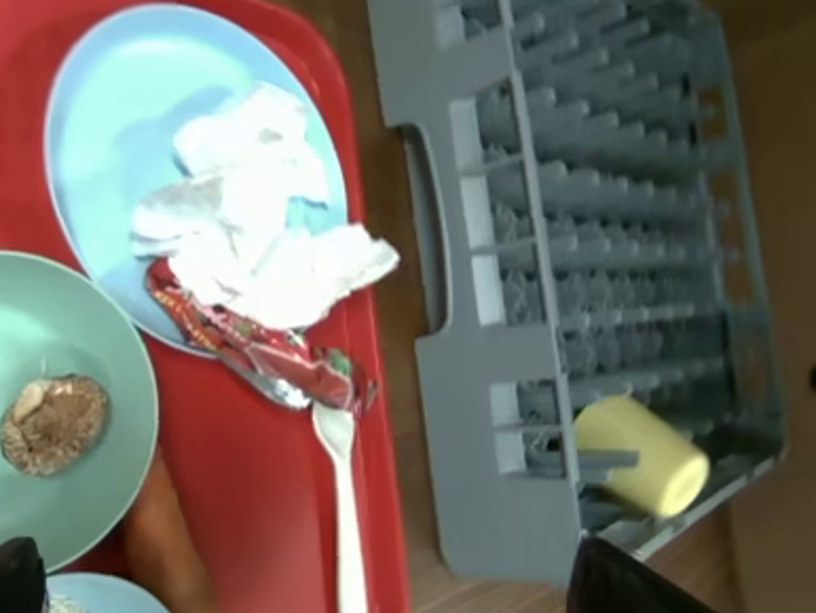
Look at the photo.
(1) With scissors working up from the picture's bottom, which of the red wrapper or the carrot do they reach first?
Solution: The carrot.
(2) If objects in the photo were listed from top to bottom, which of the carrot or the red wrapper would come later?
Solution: The carrot.
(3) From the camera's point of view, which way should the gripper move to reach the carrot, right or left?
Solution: Left.
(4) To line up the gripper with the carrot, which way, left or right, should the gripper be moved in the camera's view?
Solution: Left.
